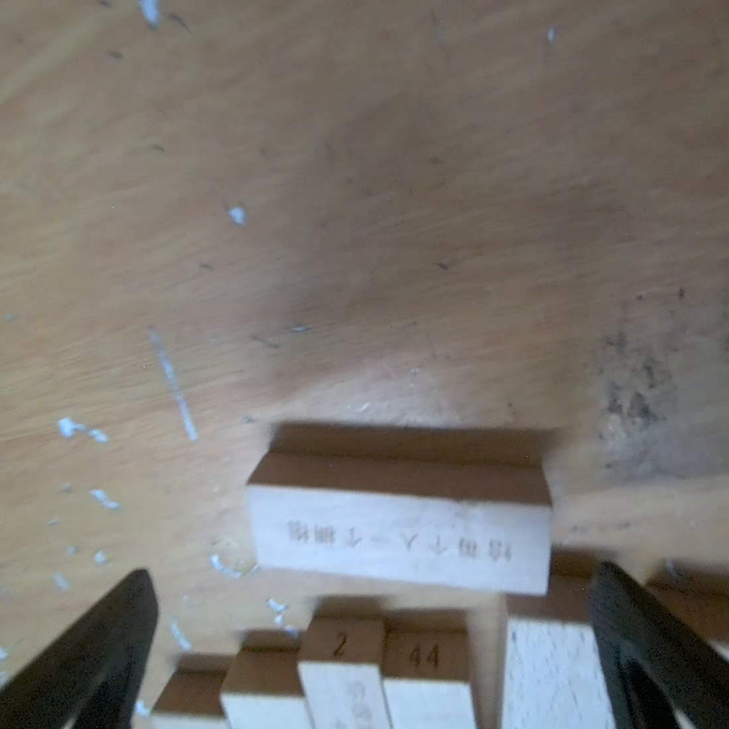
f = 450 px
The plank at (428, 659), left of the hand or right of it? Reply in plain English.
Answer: Easy: right.
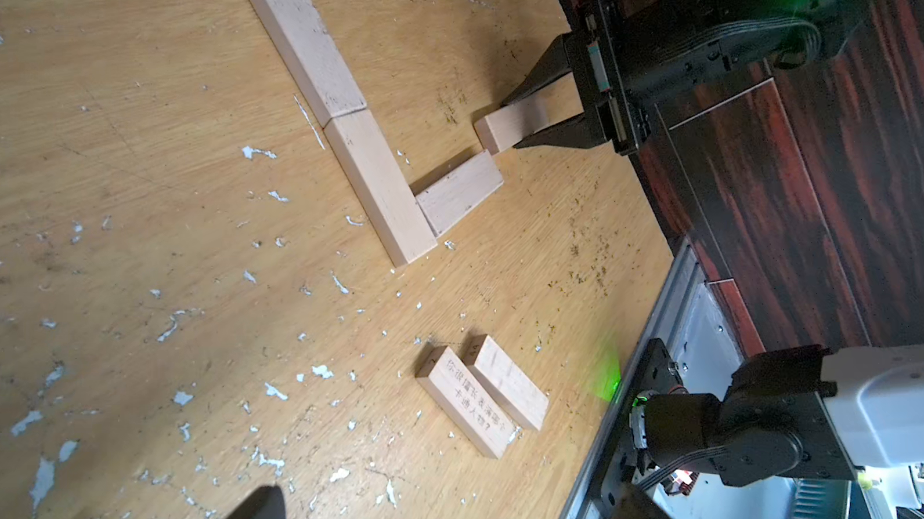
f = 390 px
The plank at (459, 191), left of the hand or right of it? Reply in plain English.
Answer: Easy: right.
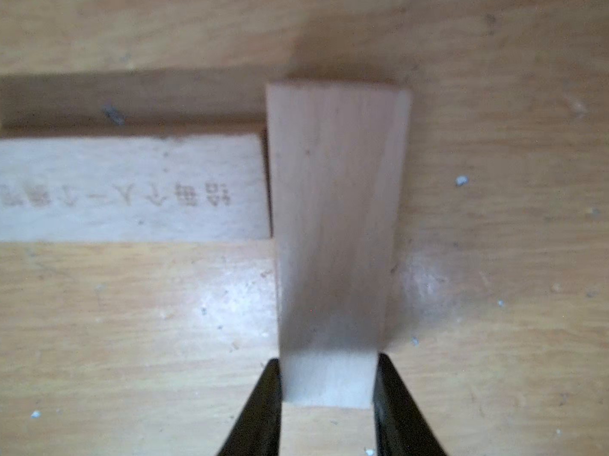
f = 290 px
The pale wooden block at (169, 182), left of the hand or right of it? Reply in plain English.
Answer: Easy: left.
